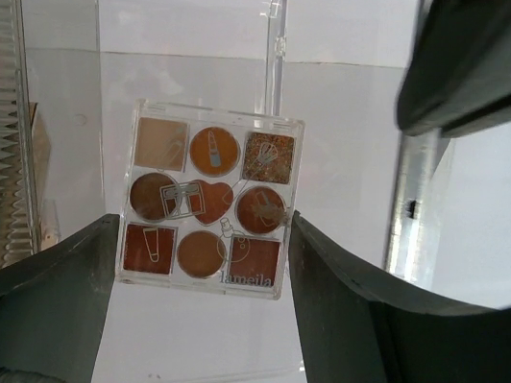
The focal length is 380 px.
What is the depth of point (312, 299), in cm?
10.2
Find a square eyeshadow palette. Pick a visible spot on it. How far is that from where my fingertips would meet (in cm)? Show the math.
Where the fingertips would meet: at (202, 221), depth: about 14.9 cm
Square eyeshadow palette: at (210, 182), depth: about 14.4 cm
Ahead = object depth - fingertip depth = 14.4 - 14.9 = -0.5 cm
Right of the fingertips: about 0.3 cm
Down from the fingertips: about -1.5 cm
Straight-line distance = sqrt(ahead^2 + right^2 + down^2) = sqrt((-0.5)^2 + 0.3^2 + (-1.5)^2) = 1.6 cm
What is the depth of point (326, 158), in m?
0.525
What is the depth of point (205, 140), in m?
0.144
